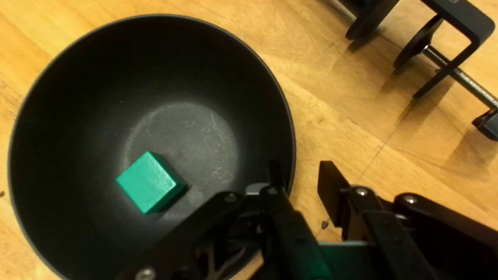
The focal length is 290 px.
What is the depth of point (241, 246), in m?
0.12
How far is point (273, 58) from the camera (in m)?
0.25
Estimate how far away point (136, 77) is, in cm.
22.2
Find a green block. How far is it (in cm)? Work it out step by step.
Location: (151, 182)
Opposite edges: (134, 162), (168, 202)
Size in the image = sqrt((168 - 134)^2 + (202 - 162)^2) = 52 px
Real size ≈ 3.9 cm
Depth = focal length * real size / size in the image = 290 * 3.9 / 52 = 21.8 cm
